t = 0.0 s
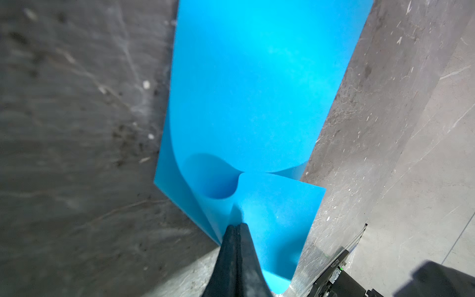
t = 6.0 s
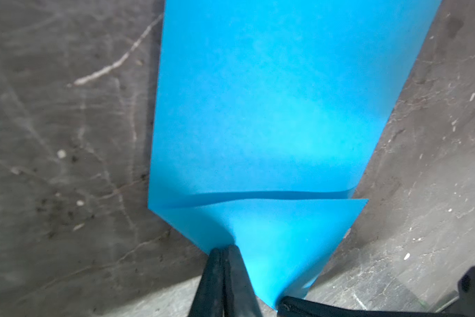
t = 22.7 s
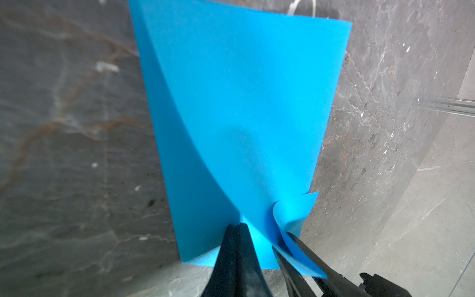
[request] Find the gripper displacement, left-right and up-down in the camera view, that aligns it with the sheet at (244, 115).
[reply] Move 0.4cm right and 6.4cm up.
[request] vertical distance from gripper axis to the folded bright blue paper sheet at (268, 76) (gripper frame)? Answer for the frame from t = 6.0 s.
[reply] Shift 6.8cm up to line up.
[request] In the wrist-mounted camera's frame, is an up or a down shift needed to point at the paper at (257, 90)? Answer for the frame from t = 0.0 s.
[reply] It has to go up to point at the paper at (257, 90).
